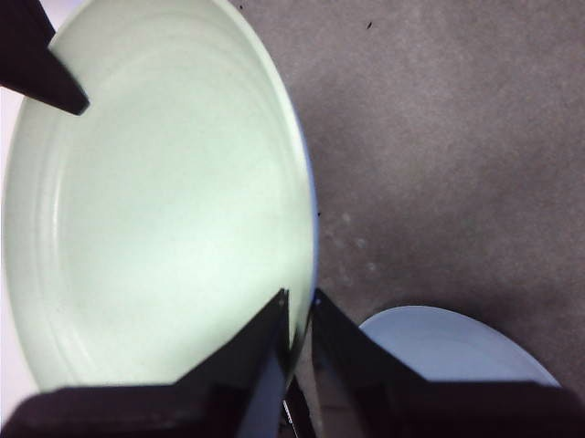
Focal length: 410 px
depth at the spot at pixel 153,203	0.18 metres
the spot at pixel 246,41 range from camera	0.14 metres
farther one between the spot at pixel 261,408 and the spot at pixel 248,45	the spot at pixel 248,45
